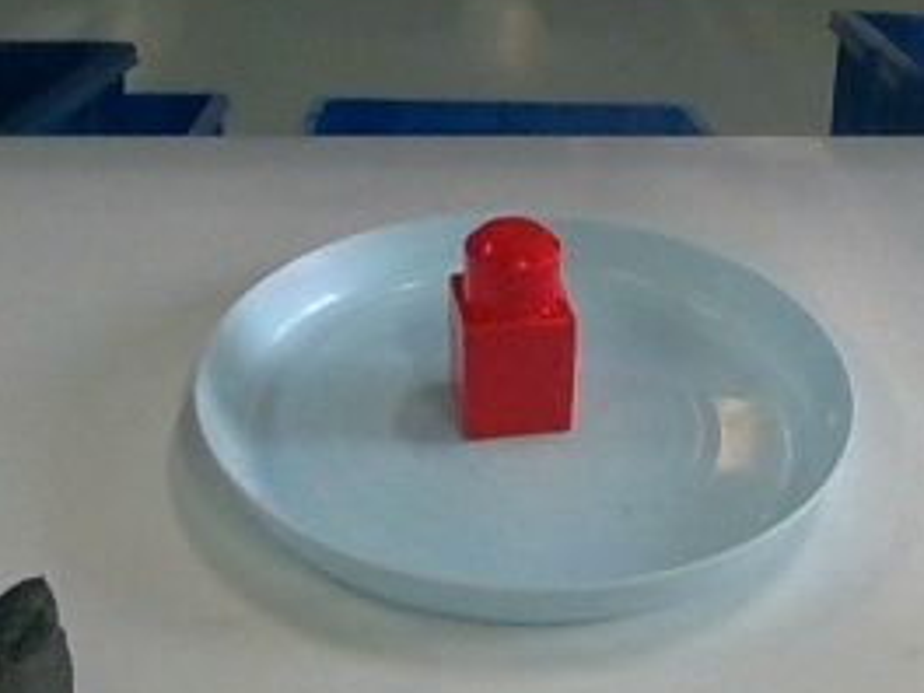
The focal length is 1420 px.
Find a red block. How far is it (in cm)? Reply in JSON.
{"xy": [516, 337], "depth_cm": 38.2}
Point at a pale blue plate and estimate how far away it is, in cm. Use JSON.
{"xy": [708, 449], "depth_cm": 39.7}
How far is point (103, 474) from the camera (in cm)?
38.7
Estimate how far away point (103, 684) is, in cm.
32.4
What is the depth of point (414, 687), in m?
0.33
